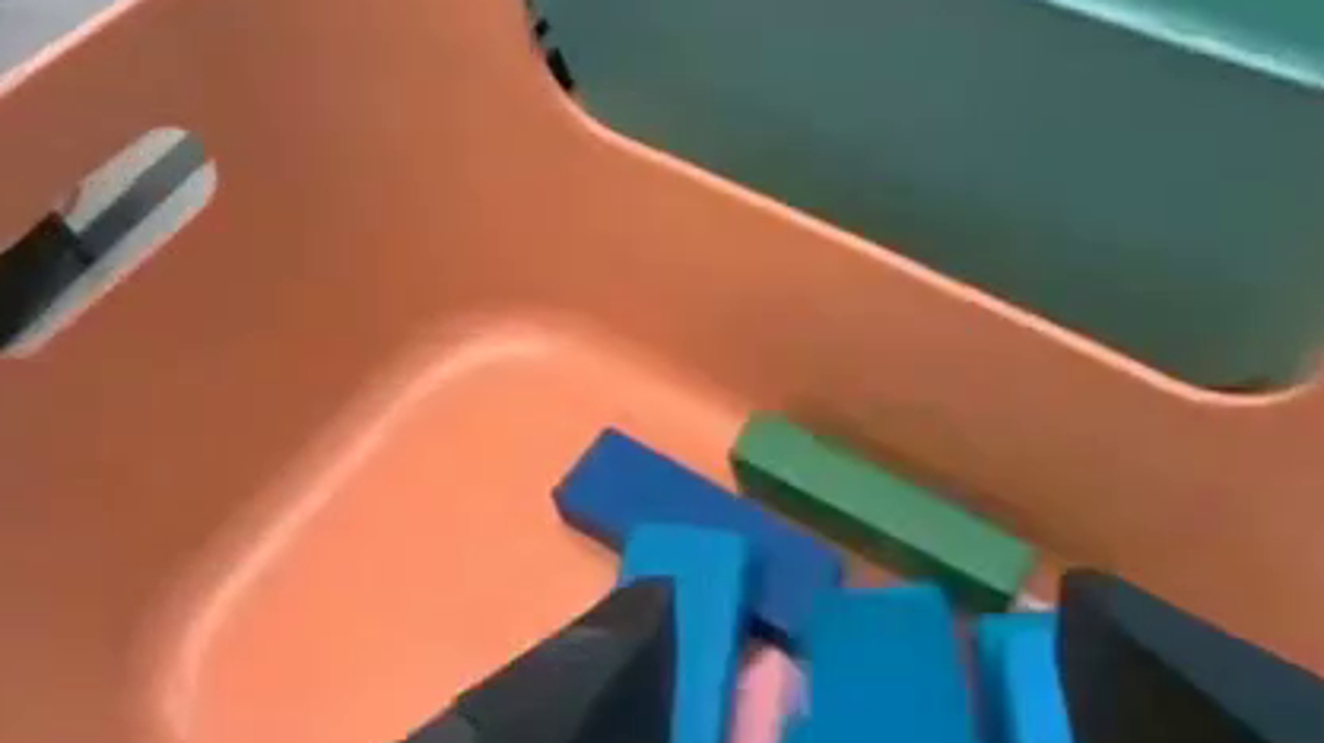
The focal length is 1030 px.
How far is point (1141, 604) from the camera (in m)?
0.095
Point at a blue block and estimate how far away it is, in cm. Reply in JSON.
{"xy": [623, 490], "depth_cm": 25.5}
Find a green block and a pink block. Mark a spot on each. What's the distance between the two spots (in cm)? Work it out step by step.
Green block: pixel (801, 474), depth: about 25.1 cm
Pink block: pixel (773, 681), depth: about 22.5 cm
Offset in the image plane: about 4.5 cm
Depth offset = 25.1 - 22.5 = 2.6 cm
Straight-line distance = sqrt(offset in the image plane^2 + depth offset^2) = sqrt(4.5^2 + 2.6^2) = 5.2 cm
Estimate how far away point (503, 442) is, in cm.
27.7
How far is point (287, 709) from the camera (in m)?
0.241
